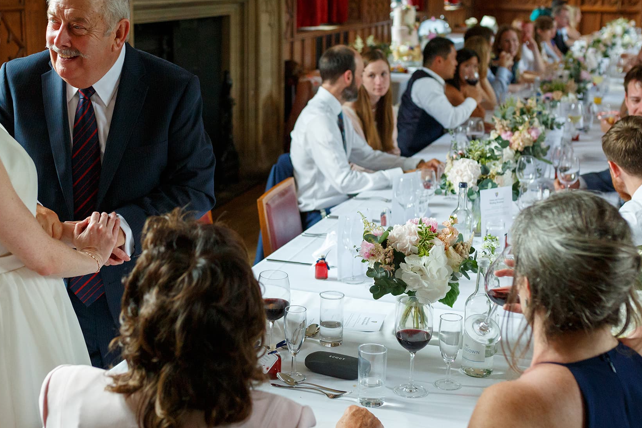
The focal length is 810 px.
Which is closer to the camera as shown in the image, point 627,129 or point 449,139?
point 627,129

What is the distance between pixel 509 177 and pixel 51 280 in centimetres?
211

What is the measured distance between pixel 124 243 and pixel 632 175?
5.51 feet

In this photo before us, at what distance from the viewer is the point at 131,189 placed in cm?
234

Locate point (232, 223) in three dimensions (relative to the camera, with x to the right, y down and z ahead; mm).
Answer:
(-685, 71, 6280)

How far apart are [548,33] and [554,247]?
9227 mm

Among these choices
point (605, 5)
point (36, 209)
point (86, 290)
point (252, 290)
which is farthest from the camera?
point (605, 5)

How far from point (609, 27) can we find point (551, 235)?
1062cm

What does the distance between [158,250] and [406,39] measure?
31.7ft

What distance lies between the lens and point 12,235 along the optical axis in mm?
1691

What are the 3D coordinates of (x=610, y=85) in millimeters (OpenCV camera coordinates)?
(2921, -1300, 8308)

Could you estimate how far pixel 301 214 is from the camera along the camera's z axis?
429cm

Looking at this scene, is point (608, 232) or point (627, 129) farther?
point (627, 129)

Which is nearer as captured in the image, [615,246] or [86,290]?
[615,246]

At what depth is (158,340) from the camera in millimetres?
1210

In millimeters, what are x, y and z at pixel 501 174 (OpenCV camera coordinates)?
(758, -168, 3443)

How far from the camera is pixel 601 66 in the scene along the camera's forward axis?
27.2 feet

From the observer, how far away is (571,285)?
4.23ft

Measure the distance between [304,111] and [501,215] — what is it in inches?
57.2

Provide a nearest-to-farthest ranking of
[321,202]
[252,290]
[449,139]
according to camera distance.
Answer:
[252,290], [321,202], [449,139]

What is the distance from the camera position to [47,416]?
54.3 inches

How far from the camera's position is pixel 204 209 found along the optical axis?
2521mm

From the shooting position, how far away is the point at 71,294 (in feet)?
7.94
